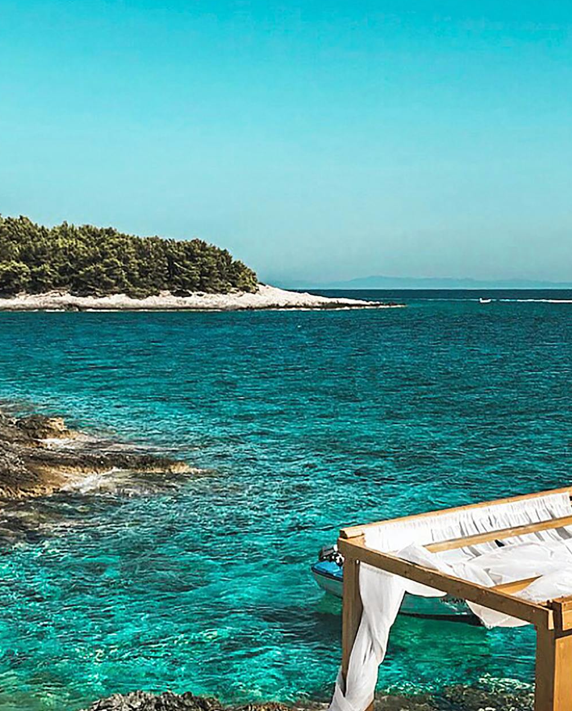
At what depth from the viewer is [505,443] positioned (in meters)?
35.6

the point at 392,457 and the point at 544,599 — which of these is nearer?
the point at 544,599

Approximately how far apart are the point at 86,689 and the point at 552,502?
8150 millimetres

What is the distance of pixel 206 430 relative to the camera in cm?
3811

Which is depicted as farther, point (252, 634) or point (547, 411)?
point (547, 411)

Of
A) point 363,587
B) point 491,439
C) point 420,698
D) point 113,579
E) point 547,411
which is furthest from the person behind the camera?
point 547,411

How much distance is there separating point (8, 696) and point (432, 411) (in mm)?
31258

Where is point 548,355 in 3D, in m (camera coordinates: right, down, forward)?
(19.41, 0.07, 76.58)

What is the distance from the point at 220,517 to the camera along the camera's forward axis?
24394mm

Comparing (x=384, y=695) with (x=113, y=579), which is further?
(x=113, y=579)

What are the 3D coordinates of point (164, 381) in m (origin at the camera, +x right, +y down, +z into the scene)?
(-6.19, 1.38, 54.90)

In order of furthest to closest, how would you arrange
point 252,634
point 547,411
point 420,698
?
1. point 547,411
2. point 252,634
3. point 420,698

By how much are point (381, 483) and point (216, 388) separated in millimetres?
24278

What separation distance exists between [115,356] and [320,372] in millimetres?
15475

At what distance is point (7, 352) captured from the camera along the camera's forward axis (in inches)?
2836

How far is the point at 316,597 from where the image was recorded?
61.1 feet

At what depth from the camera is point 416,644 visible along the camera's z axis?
15.9 meters

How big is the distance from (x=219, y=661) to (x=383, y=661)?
2447mm

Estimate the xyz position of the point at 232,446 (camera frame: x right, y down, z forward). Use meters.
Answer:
(-1.71, 2.99, 34.35)

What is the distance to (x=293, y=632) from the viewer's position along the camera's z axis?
1685 cm

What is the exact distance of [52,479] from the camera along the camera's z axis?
2765 cm

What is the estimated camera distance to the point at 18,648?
16156mm

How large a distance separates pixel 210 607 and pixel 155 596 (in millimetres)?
1122
